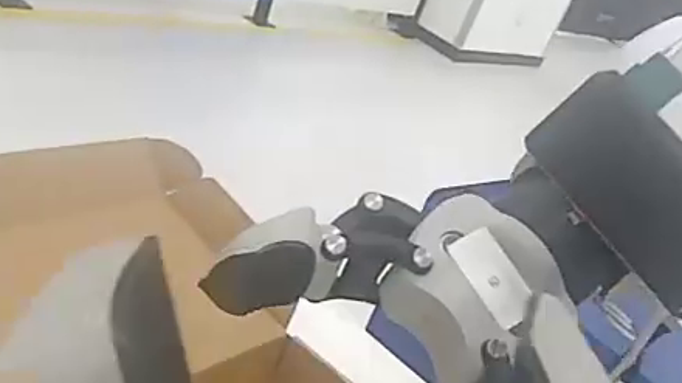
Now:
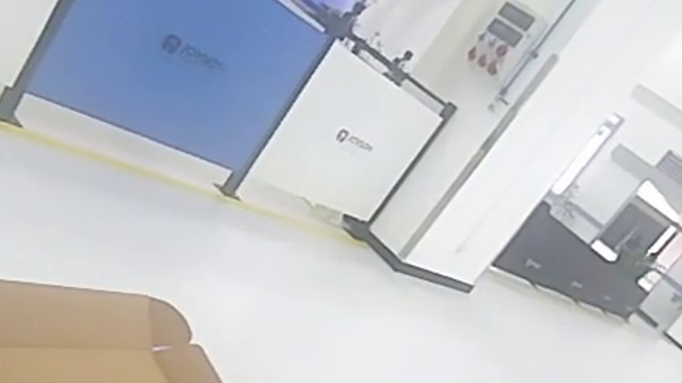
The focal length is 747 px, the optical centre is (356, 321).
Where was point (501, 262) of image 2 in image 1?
[569, 24]
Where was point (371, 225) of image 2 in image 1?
[418, 18]
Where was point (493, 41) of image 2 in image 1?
out of view
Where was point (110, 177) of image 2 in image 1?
[134, 37]
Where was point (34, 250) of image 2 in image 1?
[76, 132]
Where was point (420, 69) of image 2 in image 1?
out of view
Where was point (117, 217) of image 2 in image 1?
[150, 78]
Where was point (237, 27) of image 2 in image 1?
out of view
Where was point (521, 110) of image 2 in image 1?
out of view
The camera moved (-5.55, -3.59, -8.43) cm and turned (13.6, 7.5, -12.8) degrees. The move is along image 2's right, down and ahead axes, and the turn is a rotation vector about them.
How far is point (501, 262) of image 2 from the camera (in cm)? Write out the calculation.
In image 1: (569, 24)
Lens distortion: small
With the camera's turn undone = (569, 24) rotated by (-13.6, -7.5, 12.8) degrees = (494, 258)
Disparity in x = 494 - 501 = -7 px, too small to triangulate
Estimated depth ≈ 631.0 cm
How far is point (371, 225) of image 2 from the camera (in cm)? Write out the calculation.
In image 1: (418, 18)
Lens distortion: small
With the camera's turn undone = (418, 18) rotated by (-13.6, -7.5, 12.8) degrees = (362, 219)
Disparity in x = 362 - 371 = -9 px, too small to triangulate
Estimated depth ≈ 504.7 cm
